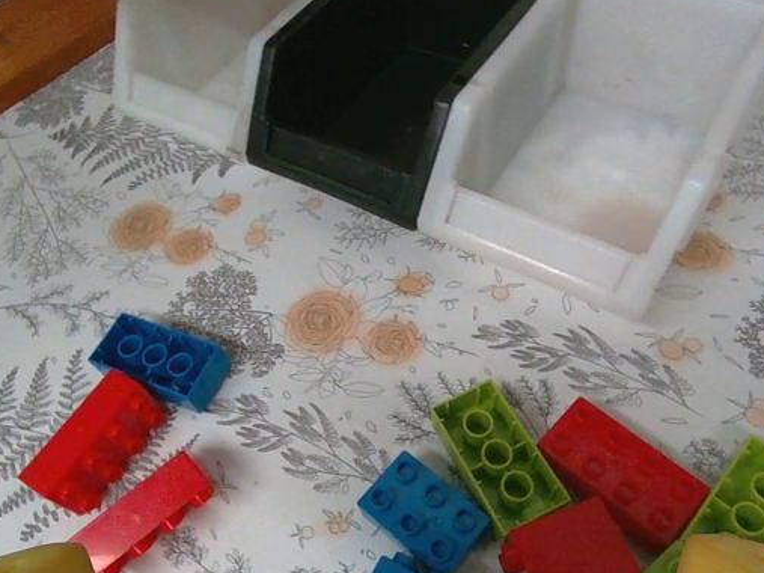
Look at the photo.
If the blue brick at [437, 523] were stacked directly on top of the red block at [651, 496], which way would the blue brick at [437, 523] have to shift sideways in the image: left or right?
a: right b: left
a
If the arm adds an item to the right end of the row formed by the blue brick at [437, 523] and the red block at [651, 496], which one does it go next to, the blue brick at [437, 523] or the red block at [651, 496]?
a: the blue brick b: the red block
b
